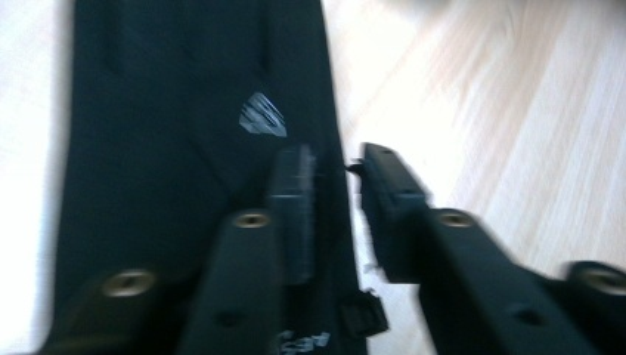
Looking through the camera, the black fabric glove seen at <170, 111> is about 12.5 cm away.
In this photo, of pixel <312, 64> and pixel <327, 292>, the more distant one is pixel <312, 64>.
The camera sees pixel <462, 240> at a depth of 6.7 cm.
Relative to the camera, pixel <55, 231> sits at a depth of 11.1 cm.
